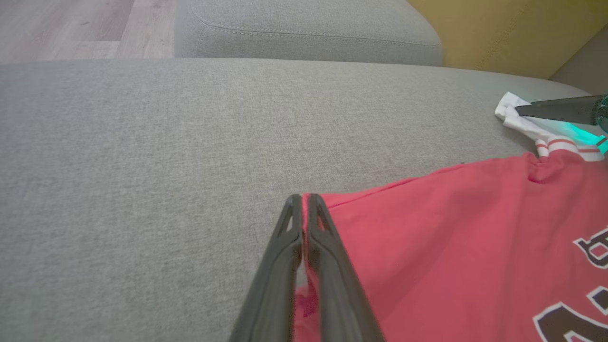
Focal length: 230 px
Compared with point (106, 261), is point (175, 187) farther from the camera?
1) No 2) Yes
2
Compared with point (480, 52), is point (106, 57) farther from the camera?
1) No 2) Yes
2
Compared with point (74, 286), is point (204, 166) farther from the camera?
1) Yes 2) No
1
